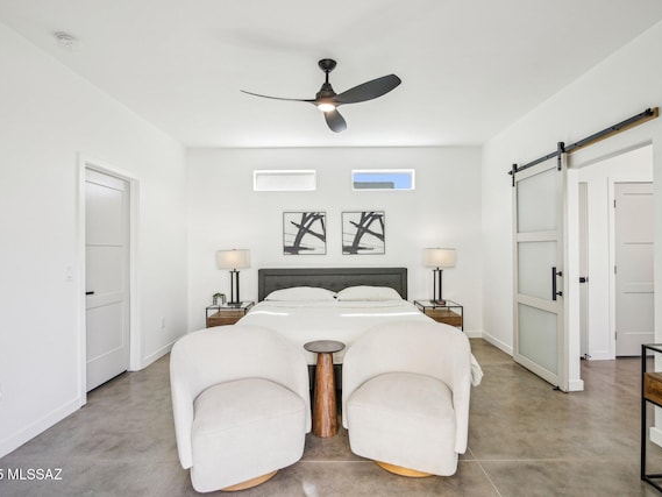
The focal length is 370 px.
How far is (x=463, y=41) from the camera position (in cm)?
262

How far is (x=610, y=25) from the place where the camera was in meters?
2.44

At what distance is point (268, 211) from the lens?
5282 mm

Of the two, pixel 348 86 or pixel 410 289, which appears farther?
pixel 410 289

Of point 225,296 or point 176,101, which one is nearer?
point 176,101

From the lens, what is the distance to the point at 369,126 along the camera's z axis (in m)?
4.38

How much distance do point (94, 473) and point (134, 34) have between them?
9.24ft

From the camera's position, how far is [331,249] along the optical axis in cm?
527

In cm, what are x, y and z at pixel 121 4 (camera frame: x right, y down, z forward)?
(-125, -146, 221)

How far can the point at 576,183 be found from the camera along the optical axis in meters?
3.41

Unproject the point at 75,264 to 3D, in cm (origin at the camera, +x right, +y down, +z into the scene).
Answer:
(-210, 13, 304)

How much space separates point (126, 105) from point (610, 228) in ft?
18.2

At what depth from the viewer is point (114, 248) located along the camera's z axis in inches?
150

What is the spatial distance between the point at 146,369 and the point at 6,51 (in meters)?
3.11

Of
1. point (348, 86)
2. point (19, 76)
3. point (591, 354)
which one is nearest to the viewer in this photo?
point (19, 76)

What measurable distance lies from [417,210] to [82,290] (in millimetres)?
4102

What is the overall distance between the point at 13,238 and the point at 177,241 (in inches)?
98.2

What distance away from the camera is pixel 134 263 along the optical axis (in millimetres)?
4018

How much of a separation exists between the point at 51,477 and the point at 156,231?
279cm

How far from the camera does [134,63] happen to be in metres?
2.91

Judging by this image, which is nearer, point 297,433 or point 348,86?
point 297,433

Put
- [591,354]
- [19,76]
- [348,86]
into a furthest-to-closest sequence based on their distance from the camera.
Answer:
1. [591,354]
2. [348,86]
3. [19,76]

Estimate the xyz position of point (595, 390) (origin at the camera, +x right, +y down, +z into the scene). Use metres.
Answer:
(2.45, 1.32, 3.40)
